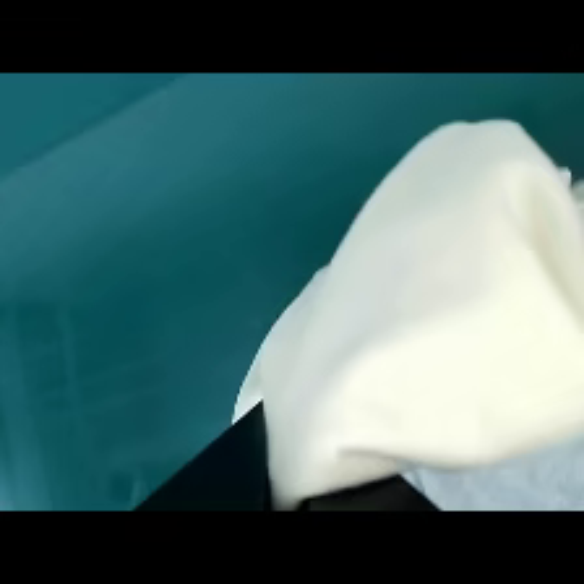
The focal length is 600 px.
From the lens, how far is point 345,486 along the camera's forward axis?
11.2cm

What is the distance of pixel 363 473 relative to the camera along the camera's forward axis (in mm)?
115
